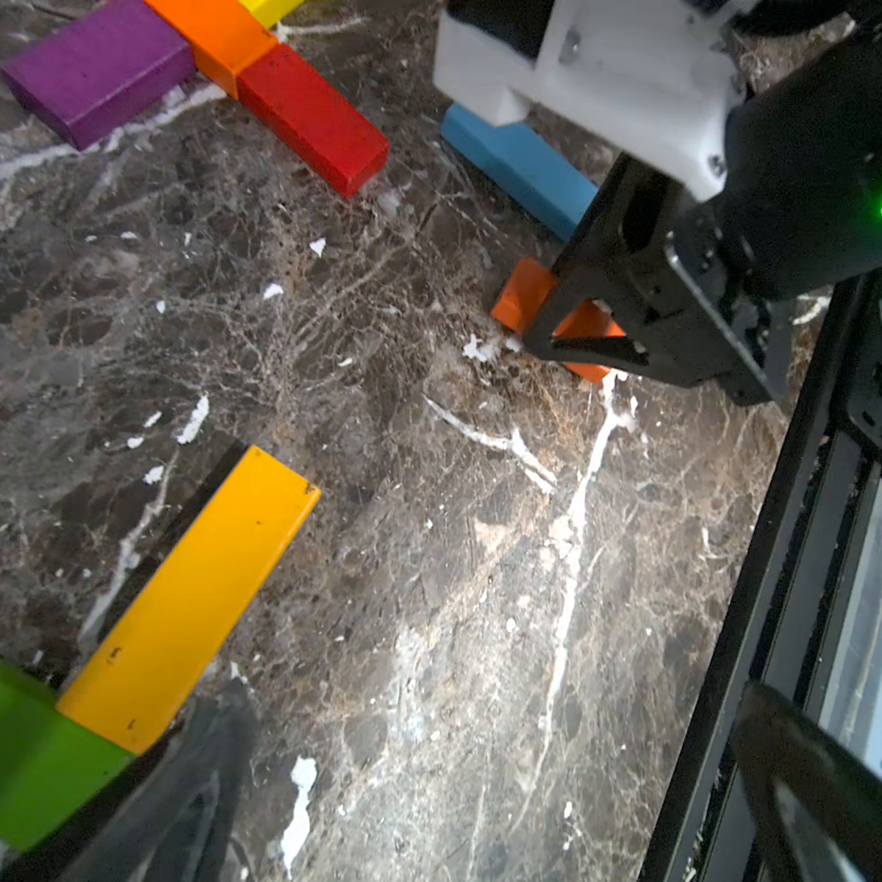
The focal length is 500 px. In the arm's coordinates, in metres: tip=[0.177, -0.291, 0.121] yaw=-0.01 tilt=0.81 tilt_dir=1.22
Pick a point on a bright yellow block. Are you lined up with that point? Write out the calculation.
Bright yellow block: at (126, 696)
Where the gripper would land if lowered vertically: (391, 643)
Gap right in the picture ≈ -0.082 m
Gap up in the picture ≈ -0.009 m
Picture right, in the arm's axes = (cos(yaw), sin(yaw)) = (cos(-0.01), sin(-0.01)) = (1.000, -0.010)
Picture up, in the arm's axes = (-sin(yaw), cos(yaw)) = (0.010, 1.000)
Move = gap right * picture right + gap up * picture up = -0.082 * (1.000, -0.010) + (-0.009) * (0.010, 1.000) = (-0.082, -0.008) m
Target = tip + move = (0.177, -0.291) + (-0.082, -0.008) = (0.095, -0.299) m
Distance to move = sqrt((-0.082)^2 + (-0.008)^2) = 0.082 m
Lined up (within 0.02 m)? 0.082 >= 0.02, so no
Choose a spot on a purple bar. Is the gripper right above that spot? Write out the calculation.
Purple bar: at (106, 65)
Where the gripper would land if lowered vertically: (391, 643)
Gap right in the picture ≈ -0.122 m
Gap up in the picture ≈ 0.200 m
Picture right, in the arm's axes = (cos(yaw), sin(yaw)) = (cos(-0.01), sin(-0.01)) = (1.000, -0.010)
Picture up, in the arm's axes = (-sin(yaw), cos(yaw)) = (0.010, 1.000)
Move = gap right * picture right + gap up * picture up = -0.122 * (1.000, -0.010) + 0.200 * (0.010, 1.000) = (-0.120, 0.201) m
Target = tip + move = (0.177, -0.291) + (-0.120, 0.201) = (0.057, -0.090) m
Distance to move = sqrt((-0.120)^2 + 0.201^2) = 0.234 m
Lined up (within 0.02 m)? 0.234 >= 0.02, so no
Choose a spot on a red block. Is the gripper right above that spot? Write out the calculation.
Red block: at (283, 90)
Where the gripper would land if lowered vertically: (391, 643)
Gap right in the picture ≈ -0.060 m
Gap up in the picture ≈ 0.210 m
Picture right, in the arm's axes = (cos(yaw), sin(yaw)) = (cos(-0.01), sin(-0.01)) = (1.000, -0.010)
Picture up, in the arm's axes = (-sin(yaw), cos(yaw)) = (0.010, 1.000)
Move = gap right * picture right + gap up * picture up = -0.060 * (1.000, -0.010) + 0.210 * (0.010, 1.000) = (-0.058, 0.211) m
Target = tip + move = (0.177, -0.291) + (-0.058, 0.211) = (0.119, -0.080) m
Distance to move = sqrt((-0.058)^2 + 0.211^2) = 0.219 m
Lined up (within 0.02 m)? 0.219 >= 0.02, so no
